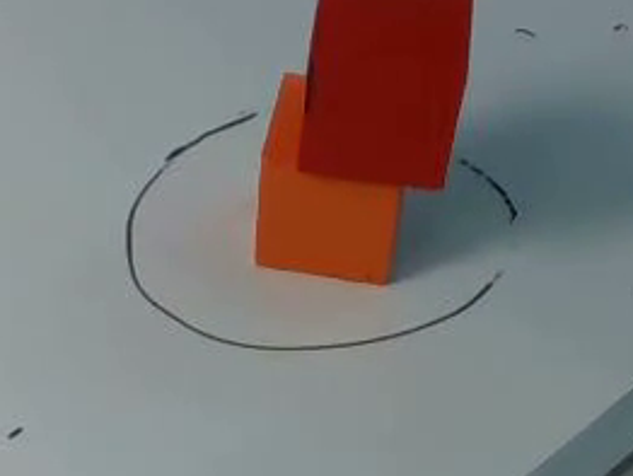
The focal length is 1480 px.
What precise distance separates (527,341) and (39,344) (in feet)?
0.561

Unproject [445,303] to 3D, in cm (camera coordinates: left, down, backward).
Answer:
(-4.6, 2.3, -53.4)

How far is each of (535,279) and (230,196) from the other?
4.67 inches

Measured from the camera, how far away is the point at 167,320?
520 millimetres

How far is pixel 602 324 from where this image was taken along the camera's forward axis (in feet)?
1.749

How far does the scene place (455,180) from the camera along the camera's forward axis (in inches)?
22.98

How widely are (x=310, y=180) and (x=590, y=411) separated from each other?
12.4 centimetres

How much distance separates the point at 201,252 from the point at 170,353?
50 mm

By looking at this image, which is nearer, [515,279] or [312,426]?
[312,426]

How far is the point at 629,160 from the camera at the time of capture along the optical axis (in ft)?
1.972

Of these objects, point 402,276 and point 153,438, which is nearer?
point 153,438

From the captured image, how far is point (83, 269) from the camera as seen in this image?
53.6 centimetres

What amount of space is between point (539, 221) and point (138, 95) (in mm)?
170

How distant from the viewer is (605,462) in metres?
0.491

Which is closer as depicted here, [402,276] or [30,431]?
[30,431]

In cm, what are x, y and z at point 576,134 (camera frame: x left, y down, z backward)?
(-10.4, -4.1, -61.0)

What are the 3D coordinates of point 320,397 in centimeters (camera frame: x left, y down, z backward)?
(-0.1, 5.4, -49.8)

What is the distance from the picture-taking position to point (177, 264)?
0.538 meters

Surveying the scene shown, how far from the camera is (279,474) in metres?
0.474

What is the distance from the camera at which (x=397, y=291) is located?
537 mm

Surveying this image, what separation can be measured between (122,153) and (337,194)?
0.109 meters
